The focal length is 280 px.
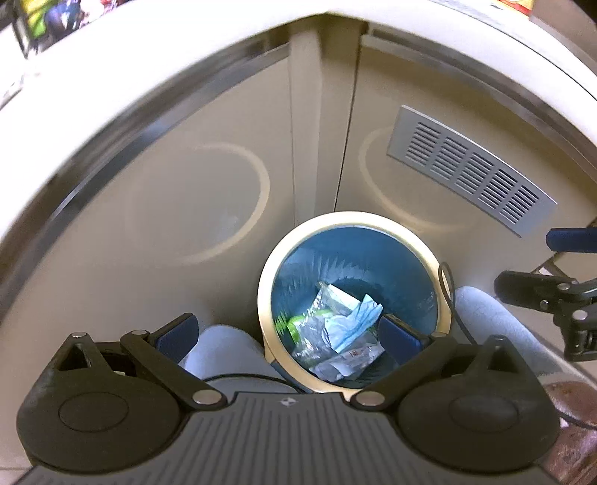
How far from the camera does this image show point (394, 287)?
0.503m

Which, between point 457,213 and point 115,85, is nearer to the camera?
point 115,85

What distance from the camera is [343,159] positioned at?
15.80 inches

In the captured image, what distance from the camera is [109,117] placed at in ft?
0.366

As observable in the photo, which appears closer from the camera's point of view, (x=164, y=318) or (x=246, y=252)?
(x=164, y=318)

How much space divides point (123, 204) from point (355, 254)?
0.411m

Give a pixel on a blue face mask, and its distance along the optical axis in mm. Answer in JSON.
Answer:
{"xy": [358, 321], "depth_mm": 529}

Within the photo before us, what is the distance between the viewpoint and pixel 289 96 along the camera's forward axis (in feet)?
0.876

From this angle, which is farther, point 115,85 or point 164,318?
point 164,318

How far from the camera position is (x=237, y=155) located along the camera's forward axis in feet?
0.820

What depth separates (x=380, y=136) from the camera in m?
0.326

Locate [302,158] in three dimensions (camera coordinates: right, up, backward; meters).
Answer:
(0.017, 0.128, -0.382)

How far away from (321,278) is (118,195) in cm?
45.7

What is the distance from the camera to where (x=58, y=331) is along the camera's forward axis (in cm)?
14.4

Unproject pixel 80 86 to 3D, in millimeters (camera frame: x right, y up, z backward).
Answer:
(-100, 77, -86)

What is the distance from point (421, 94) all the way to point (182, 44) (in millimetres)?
241

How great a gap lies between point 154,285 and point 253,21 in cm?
23.8

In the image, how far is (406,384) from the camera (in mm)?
63
